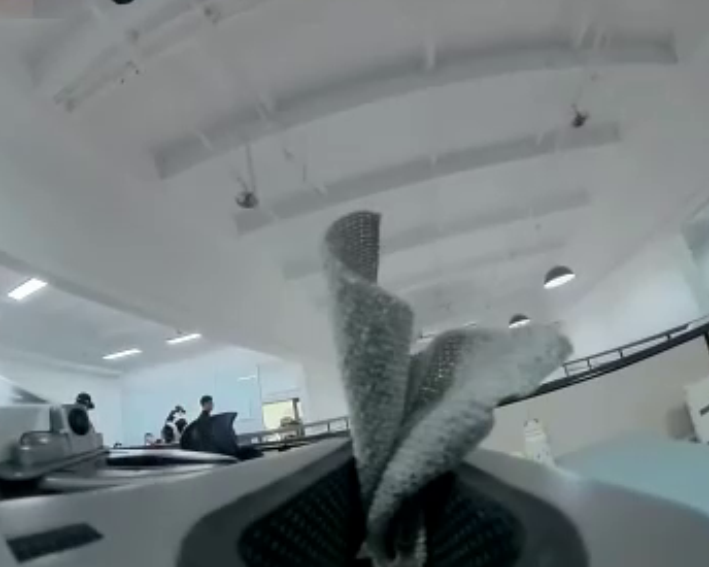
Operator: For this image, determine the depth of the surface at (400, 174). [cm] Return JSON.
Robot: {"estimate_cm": 370.4}
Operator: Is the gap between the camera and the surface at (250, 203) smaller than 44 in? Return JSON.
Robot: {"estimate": false}
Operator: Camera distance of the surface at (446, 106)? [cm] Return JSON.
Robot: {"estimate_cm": 280.4}
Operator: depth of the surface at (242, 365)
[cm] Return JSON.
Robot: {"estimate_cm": 568.8}
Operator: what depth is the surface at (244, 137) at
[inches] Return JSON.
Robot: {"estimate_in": 104.0}
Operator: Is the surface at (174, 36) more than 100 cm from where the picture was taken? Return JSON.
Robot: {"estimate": true}
